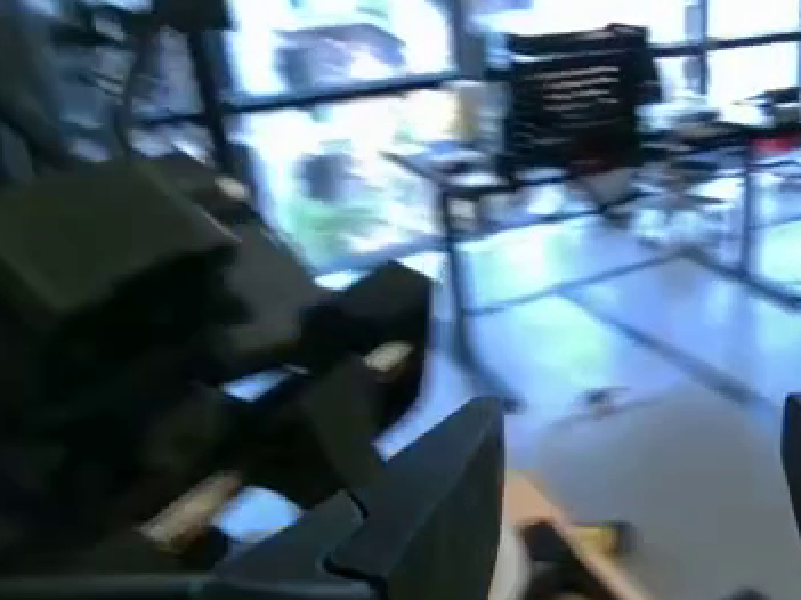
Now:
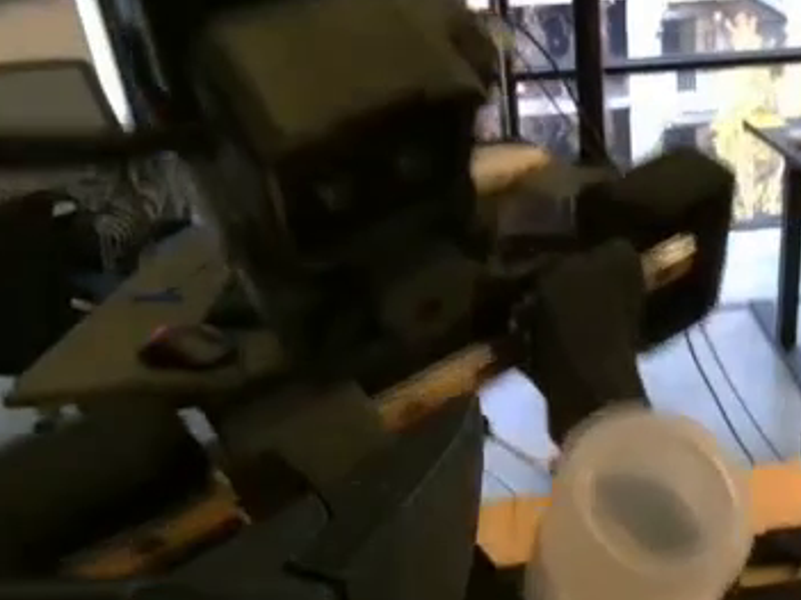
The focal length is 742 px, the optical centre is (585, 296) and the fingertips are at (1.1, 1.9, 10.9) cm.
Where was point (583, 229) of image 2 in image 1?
[306, 342]
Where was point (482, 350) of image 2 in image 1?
[228, 475]
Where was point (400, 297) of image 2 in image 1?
[159, 435]
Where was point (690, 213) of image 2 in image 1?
[402, 322]
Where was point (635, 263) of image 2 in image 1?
[363, 364]
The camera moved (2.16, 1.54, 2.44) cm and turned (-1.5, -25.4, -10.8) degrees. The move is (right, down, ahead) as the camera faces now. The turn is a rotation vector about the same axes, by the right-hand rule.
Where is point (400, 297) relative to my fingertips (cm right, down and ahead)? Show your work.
Same point in image 1: (159, 435)
Lens distortion: small
Corrected for the turn = (159, 435) rotated by (1.5, 25.4, 10.8) degrees = (513, 355)
Disparity in x = 513 - 400 = 113 px
Pixels from centre = 513 - 585 = -72 px
Depth = (focal length * move right - pixels from centre * move ahead) / disparity = (742 * 2.16 - (-72) * 2.44) / 113 = (1602.72 - (-175.68)) / 113 = 1778.4 / 113 = 15.7 cm
Right of the camera = (x - centre x) * depth / focal length = (400 - 585) * 15.7 / 742 = -3.9 cm
Down from the camera = (y - centre y) * depth / focal length = (297 - 296) * 15.7 / 742 = 0.0 cm
Offset = (right, down, depth) - fingertips = (-3.9, 0.0, 15.7) - (1.1, 1.9, 10.9) = (-5.0, -1.9, 4.8) cm
Would closing now pinch that exact spot? no
